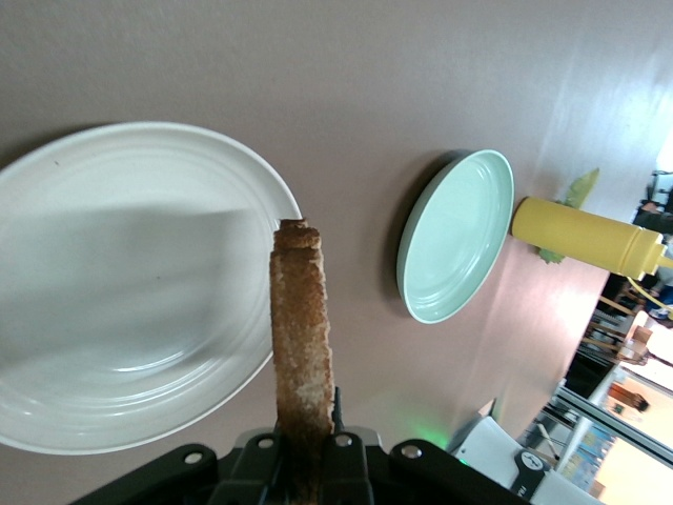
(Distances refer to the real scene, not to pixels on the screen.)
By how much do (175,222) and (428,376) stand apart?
0.458 metres

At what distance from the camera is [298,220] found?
0.517 ft

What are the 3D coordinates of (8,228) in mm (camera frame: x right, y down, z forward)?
(-147, -12, 179)

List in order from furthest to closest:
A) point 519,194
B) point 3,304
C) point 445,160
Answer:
point 519,194, point 445,160, point 3,304

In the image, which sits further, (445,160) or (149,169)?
(445,160)

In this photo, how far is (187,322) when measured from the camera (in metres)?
0.256

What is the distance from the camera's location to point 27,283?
18.9 centimetres

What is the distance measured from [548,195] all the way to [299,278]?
614 millimetres

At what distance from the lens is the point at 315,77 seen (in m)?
0.275

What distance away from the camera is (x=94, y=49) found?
0.188 metres

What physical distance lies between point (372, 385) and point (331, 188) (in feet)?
0.870

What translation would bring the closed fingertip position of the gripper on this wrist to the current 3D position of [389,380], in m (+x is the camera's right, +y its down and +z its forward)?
(0.072, 0.091, 0.342)

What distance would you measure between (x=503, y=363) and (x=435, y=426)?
22.2 cm

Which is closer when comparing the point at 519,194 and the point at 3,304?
the point at 3,304

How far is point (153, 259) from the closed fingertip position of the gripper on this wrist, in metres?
0.127

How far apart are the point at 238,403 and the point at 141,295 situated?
0.502 ft

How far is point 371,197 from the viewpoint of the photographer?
0.358 m

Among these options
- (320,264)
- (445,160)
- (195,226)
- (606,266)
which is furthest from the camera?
(606,266)

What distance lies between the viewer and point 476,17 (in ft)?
1.195

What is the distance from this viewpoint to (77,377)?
0.229 meters

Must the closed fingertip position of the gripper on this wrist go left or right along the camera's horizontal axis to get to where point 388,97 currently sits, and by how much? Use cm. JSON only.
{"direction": "right", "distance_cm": 4.9}

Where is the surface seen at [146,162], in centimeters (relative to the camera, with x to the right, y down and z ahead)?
(-10.2, -5.0, 21.4)

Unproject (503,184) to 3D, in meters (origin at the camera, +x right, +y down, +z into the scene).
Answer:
(0.189, -0.084, 0.470)

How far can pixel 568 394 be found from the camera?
1.326m

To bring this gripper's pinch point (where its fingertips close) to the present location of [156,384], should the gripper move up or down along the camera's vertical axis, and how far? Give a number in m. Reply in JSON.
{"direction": "down", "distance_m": 0.021}

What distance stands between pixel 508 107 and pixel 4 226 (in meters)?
0.467

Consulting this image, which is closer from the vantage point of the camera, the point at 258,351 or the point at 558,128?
the point at 258,351
